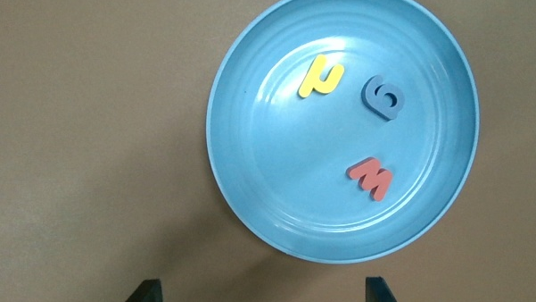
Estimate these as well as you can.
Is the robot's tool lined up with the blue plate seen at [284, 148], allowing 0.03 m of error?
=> no
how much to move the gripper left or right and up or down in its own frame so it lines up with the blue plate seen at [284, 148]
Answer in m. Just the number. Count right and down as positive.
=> 0.009, -0.054
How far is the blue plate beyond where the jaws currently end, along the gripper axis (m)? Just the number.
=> 0.102
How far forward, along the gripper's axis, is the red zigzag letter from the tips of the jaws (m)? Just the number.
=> 0.106
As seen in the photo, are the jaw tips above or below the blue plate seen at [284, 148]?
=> below
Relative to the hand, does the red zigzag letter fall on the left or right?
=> right
